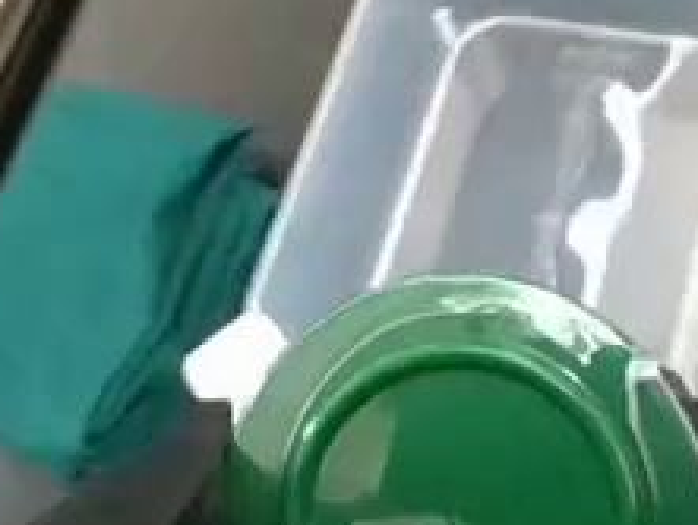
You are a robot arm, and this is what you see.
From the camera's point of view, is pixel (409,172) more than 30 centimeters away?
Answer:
Yes.
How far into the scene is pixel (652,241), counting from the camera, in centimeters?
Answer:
I'd say 38.6 centimeters.
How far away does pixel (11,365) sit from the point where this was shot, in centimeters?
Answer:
Roughly 41.3 centimeters from the viewpoint.
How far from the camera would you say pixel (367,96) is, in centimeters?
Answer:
It's about 38.0 centimeters away.
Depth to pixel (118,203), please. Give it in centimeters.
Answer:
Somewhere near 42.1 centimeters.
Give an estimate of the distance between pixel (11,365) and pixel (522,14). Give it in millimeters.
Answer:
255 millimeters or so.
